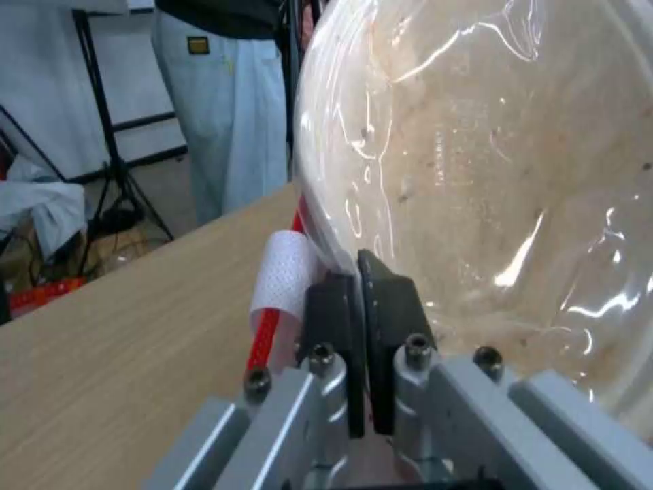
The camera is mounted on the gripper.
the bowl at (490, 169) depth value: 20 centimetres
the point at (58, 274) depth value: 135 centimetres
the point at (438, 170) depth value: 20 centimetres
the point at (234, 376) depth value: 36 centimetres
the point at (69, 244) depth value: 142 centimetres
